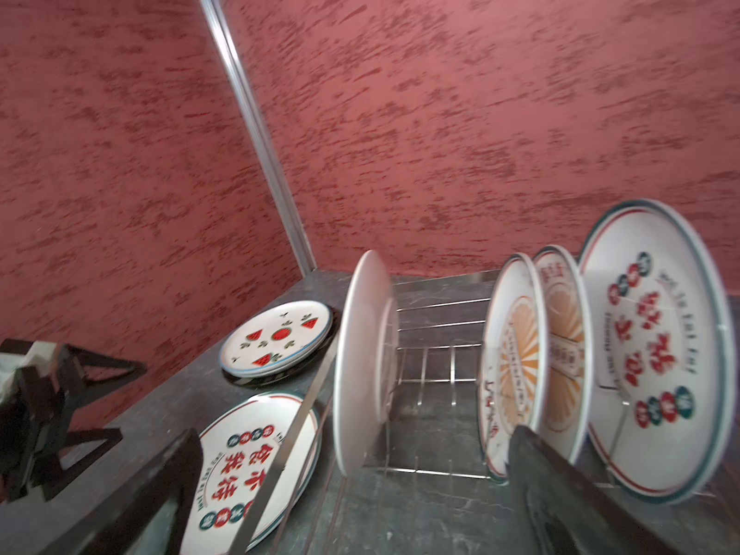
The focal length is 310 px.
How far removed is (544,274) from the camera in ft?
0.888

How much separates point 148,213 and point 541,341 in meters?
0.717

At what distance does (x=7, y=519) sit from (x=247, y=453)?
36.8cm

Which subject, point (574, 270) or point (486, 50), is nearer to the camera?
point (574, 270)

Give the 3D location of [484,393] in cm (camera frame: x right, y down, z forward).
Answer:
(12.3, 11.7, 35.2)

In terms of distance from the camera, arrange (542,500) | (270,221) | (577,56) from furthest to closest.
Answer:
(270,221) > (577,56) > (542,500)

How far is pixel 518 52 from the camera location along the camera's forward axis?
1.400ft

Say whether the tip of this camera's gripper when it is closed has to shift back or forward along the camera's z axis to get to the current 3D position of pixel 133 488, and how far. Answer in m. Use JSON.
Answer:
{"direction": "back", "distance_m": 0.026}

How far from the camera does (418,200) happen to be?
628 millimetres

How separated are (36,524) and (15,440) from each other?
253 millimetres

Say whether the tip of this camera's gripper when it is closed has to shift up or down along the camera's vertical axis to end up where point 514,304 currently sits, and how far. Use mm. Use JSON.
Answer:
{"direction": "up", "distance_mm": 25}

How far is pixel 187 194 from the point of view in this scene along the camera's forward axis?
26.38 inches

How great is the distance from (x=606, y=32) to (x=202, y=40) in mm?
761

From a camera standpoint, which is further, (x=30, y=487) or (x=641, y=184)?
(x=641, y=184)

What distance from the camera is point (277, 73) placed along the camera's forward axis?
2.215 ft

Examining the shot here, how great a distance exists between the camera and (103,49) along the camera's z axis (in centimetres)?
54.0

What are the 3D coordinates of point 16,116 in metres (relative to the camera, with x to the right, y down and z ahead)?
(-0.573, -0.245, 0.460)

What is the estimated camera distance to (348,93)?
0.598 metres

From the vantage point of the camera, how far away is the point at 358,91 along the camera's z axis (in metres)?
0.585

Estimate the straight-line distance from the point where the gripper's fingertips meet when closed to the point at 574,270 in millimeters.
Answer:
200

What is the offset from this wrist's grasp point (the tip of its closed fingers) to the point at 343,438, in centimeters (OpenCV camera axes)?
(-1.3, 6.4, 13.8)

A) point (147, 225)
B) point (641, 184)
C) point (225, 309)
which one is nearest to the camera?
point (641, 184)

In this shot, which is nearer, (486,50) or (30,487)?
(30,487)

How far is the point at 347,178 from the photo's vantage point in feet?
2.317

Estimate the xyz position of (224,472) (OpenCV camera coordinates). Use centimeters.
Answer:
(-17.6, 22.0, 37.0)

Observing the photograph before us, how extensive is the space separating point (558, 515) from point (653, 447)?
0.678 feet

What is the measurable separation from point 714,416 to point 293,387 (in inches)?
17.25
